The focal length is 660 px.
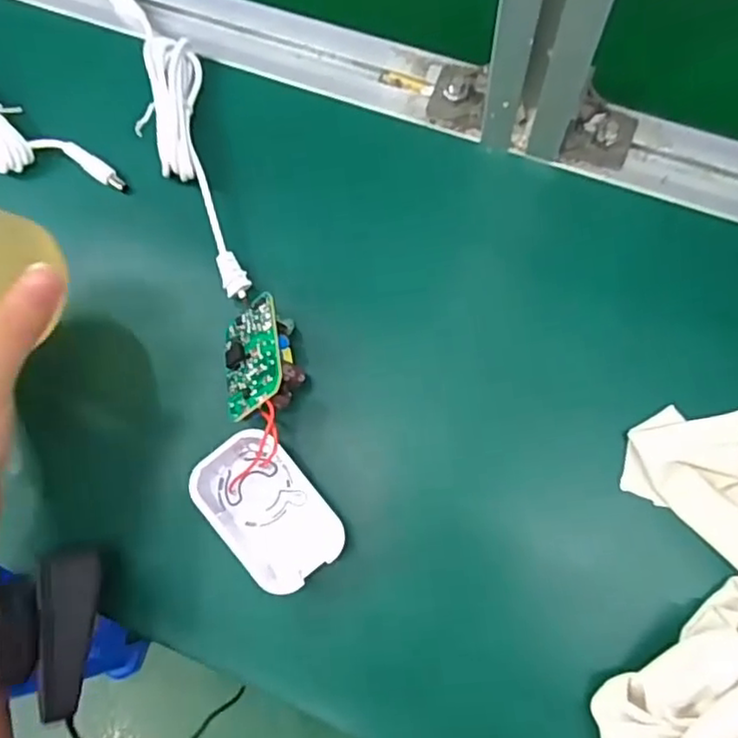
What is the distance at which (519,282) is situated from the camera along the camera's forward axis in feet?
1.188

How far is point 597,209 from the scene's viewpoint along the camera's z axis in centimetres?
34.8

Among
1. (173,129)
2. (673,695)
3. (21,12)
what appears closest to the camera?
(673,695)

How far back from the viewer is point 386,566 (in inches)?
13.60

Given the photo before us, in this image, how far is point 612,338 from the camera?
35.2cm

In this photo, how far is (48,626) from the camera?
269 mm

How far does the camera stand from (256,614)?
1.039 ft

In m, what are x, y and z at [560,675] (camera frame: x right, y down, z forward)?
(0.096, 0.154, 0.328)

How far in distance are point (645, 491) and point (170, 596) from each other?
0.234 m

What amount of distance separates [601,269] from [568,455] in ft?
0.321

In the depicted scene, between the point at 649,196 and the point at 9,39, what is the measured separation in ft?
1.232

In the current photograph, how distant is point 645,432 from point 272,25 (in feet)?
0.987

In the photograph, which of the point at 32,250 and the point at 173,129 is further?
the point at 173,129

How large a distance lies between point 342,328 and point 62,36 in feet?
0.798

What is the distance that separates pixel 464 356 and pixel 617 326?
0.260ft

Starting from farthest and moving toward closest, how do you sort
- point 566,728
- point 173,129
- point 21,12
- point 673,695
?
point 21,12 > point 173,129 > point 566,728 > point 673,695

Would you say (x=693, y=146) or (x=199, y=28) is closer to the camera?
(x=693, y=146)

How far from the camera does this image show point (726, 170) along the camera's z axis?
34.2 cm

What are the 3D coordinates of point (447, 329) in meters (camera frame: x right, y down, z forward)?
(0.042, -0.021, 0.366)

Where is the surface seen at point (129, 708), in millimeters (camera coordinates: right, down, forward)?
(-402, 572, 1067)

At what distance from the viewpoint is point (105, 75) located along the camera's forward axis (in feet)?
1.257

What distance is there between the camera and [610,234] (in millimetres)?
346

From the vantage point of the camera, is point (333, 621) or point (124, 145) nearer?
point (333, 621)
